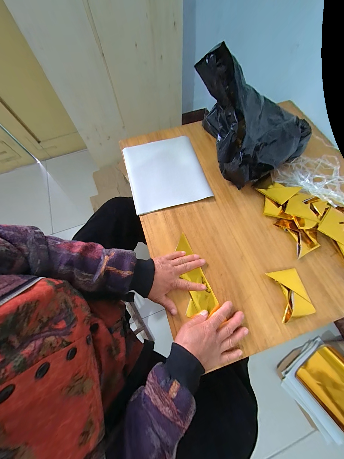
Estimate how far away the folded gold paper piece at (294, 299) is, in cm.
34.9
